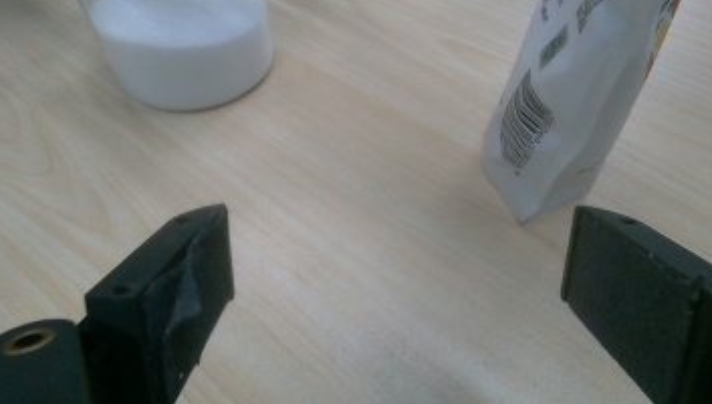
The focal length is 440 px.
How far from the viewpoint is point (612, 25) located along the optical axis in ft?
0.391

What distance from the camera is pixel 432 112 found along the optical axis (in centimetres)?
21.4

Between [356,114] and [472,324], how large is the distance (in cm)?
11.2

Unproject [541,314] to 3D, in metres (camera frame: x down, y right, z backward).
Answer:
(0.040, 0.066, -0.155)

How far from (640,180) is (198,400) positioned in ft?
0.641

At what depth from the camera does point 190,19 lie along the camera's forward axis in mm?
176

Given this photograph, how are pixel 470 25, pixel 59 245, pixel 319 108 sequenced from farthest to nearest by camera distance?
pixel 470 25, pixel 319 108, pixel 59 245

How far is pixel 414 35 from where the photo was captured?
25.0 centimetres

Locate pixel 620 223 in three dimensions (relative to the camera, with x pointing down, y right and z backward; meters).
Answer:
(0.004, 0.051, -0.084)

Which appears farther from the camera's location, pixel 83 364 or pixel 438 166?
pixel 438 166

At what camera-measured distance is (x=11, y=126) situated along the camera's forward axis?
20.9 centimetres

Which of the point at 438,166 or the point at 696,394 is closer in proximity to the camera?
the point at 696,394

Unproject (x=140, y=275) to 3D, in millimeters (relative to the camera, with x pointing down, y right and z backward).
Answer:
(11, -33, -67)

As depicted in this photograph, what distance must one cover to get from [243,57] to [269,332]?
0.126m

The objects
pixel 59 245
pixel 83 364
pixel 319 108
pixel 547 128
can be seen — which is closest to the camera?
pixel 83 364

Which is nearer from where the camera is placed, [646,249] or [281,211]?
[646,249]

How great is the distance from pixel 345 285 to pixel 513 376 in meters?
0.064

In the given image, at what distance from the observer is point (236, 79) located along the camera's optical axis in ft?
0.687

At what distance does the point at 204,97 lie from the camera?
207 mm

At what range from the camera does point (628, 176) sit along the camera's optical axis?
19.1cm

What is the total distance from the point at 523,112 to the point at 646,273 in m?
0.095

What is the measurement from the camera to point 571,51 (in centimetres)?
13.4

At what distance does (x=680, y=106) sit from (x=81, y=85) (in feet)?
1.005
